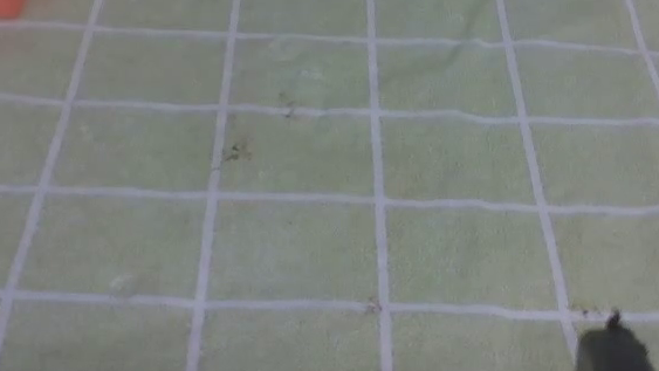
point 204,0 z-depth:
38.6 cm
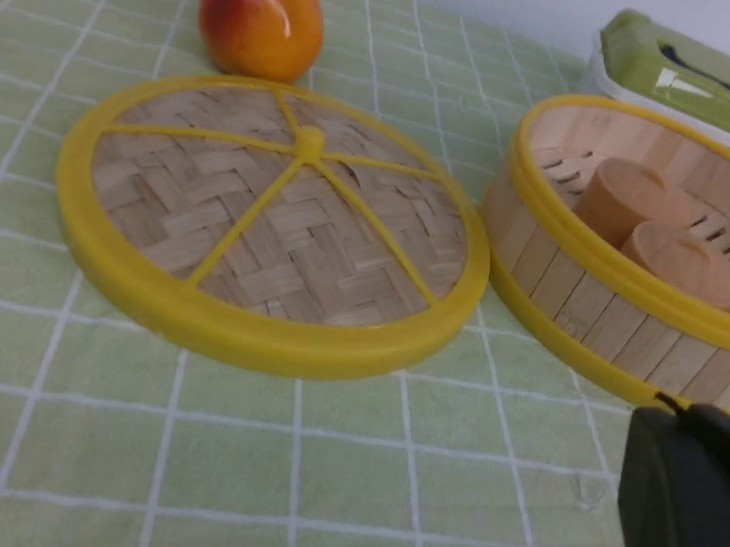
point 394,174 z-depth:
37.5 cm
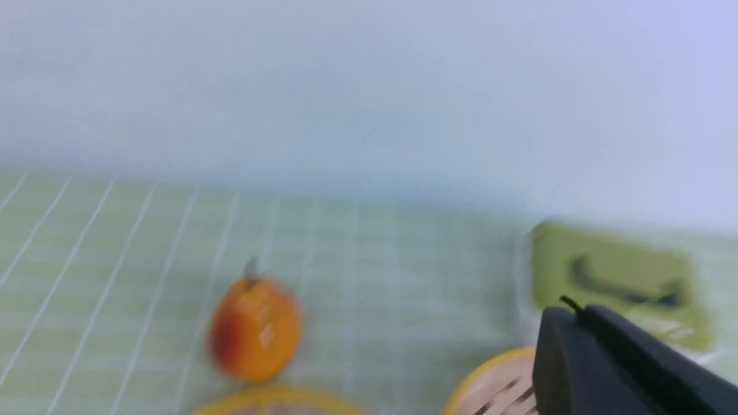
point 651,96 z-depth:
55.4 cm
